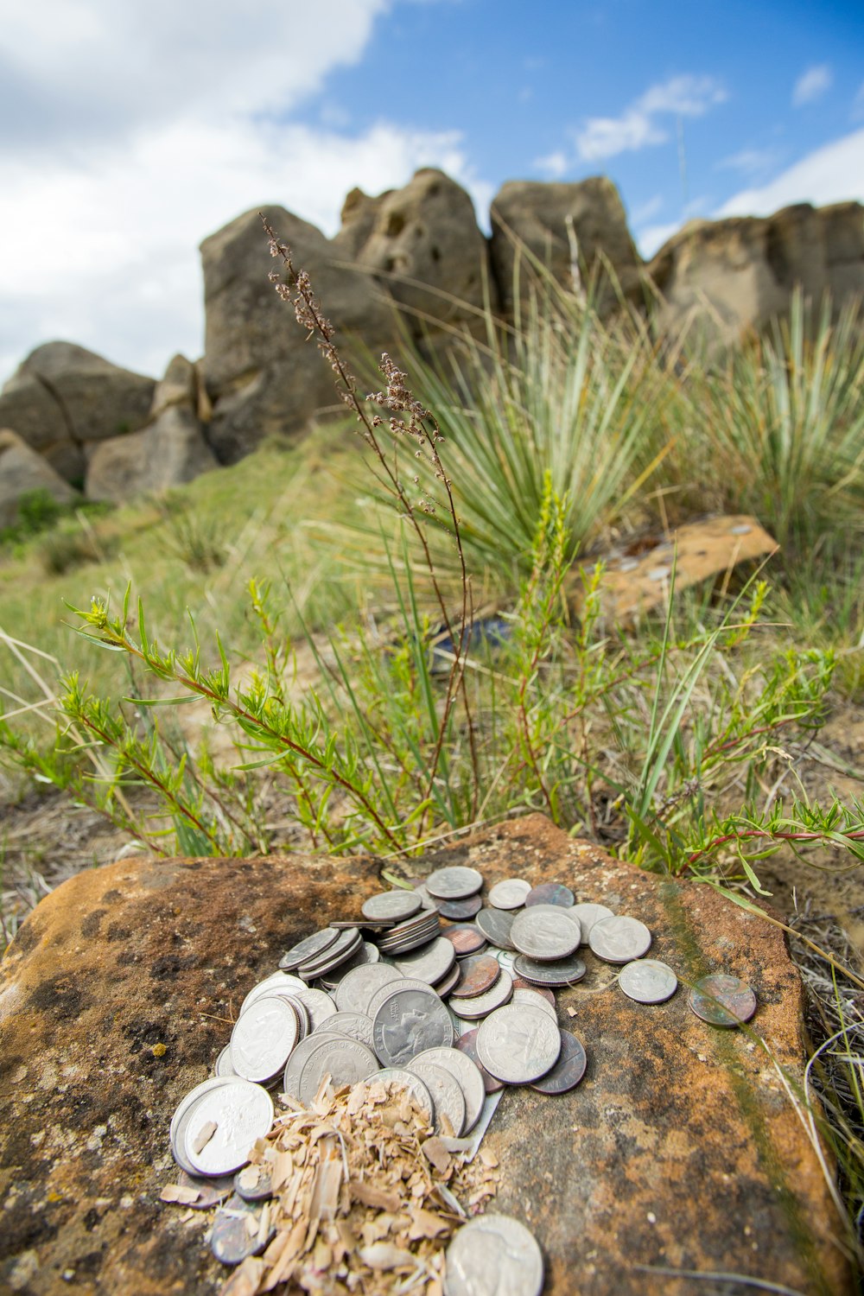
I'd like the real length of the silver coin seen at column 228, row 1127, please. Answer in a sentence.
Lengthwise, the silver coin seen at column 228, row 1127 comes in at around 2.3 centimetres.
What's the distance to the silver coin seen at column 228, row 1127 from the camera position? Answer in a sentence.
The camera's distance to the silver coin seen at column 228, row 1127 comes out to 17.9 centimetres.
